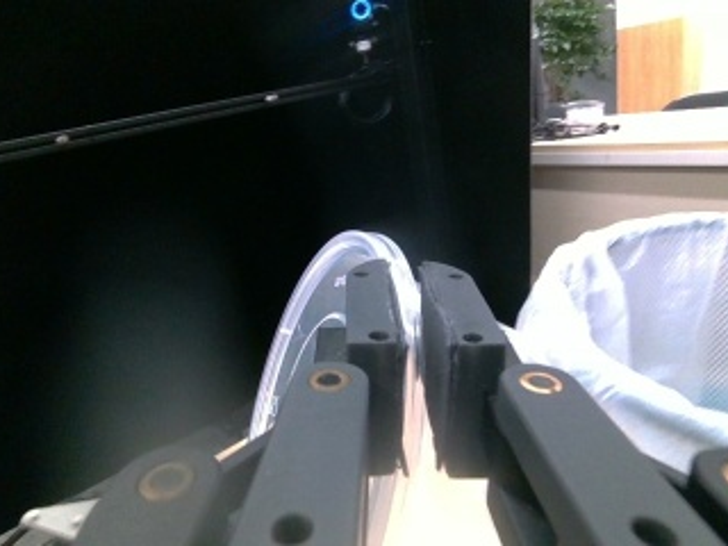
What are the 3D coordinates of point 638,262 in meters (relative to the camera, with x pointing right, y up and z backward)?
(0.165, 0.006, -0.298)

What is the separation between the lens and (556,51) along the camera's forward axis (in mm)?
4057

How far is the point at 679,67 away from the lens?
11.007 feet

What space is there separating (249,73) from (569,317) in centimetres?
131.4

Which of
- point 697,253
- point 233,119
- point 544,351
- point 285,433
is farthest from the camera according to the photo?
point 233,119

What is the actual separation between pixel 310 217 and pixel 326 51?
0.504 metres

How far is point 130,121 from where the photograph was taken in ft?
3.907

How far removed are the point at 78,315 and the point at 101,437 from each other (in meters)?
0.331

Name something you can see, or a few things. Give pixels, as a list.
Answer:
- thin clear lid [319,303]

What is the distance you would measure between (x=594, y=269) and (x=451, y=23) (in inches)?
52.25

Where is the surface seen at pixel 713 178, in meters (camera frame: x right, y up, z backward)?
(0.868, 0.235, -1.226)

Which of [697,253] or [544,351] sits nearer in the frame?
[544,351]

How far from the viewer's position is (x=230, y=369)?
1.440 m

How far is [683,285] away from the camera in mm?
295

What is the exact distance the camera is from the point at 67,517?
353 mm

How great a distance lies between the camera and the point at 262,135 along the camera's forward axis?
1.404 metres

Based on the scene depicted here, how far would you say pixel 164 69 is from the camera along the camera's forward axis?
1.226 meters

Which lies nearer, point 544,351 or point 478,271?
point 544,351
